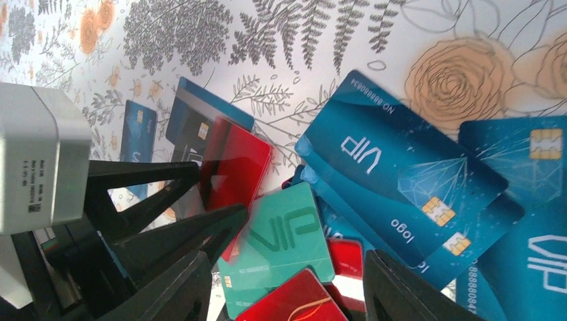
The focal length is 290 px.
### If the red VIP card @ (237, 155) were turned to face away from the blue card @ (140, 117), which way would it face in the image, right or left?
Right

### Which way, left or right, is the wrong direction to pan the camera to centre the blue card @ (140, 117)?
Right

